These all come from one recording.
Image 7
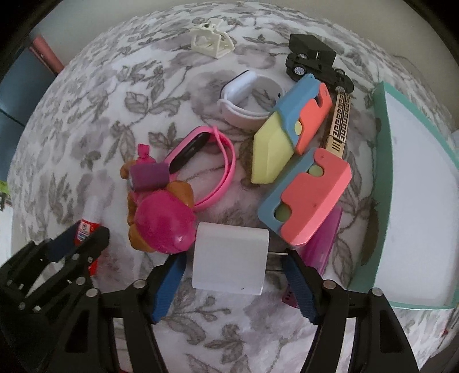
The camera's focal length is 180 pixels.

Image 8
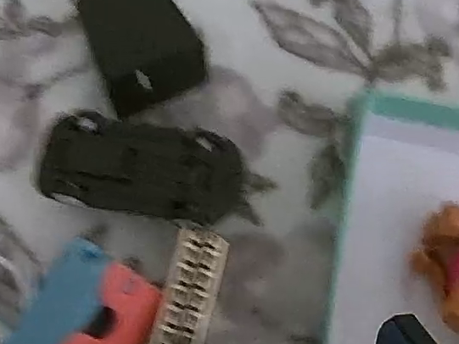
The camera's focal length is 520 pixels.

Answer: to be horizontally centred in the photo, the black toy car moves right.
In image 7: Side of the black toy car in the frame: right.
